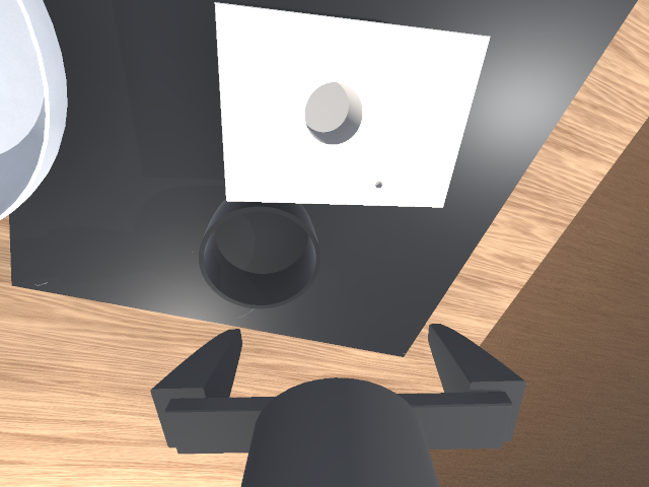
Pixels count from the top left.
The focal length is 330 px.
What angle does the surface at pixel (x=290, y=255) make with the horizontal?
0 deg.

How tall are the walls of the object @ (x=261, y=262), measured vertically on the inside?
1.5 in.

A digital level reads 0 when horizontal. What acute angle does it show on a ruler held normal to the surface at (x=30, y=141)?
46 deg.

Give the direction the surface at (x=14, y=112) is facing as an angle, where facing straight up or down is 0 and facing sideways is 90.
0 deg.

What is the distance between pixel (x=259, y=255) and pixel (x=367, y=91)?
5.8 in.

